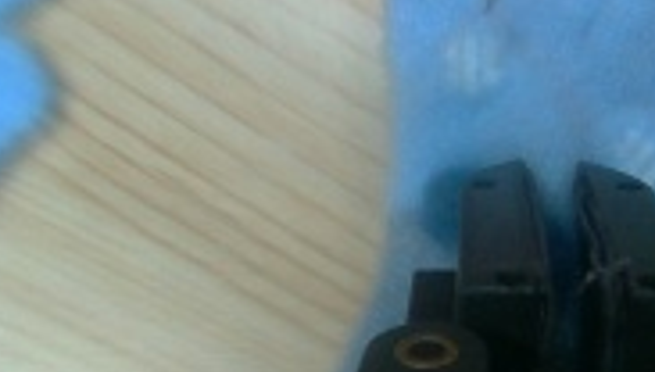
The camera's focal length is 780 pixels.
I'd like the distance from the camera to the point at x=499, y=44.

4.4 inches

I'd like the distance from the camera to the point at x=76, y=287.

5.5 inches

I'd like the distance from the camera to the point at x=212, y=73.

5.8 inches

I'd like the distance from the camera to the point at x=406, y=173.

4.5 inches

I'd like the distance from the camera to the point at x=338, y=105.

5.6 inches

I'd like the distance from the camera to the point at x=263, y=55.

5.8 inches

